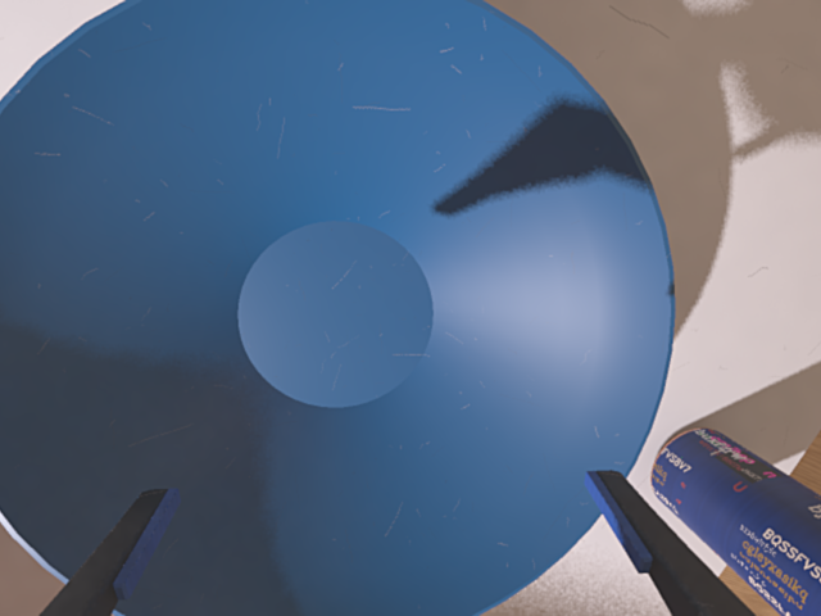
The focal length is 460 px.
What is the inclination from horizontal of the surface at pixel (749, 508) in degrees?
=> 90
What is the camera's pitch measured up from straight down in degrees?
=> 18
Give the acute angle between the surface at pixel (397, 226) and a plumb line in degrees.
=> 51
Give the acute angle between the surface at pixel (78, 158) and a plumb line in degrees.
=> 41
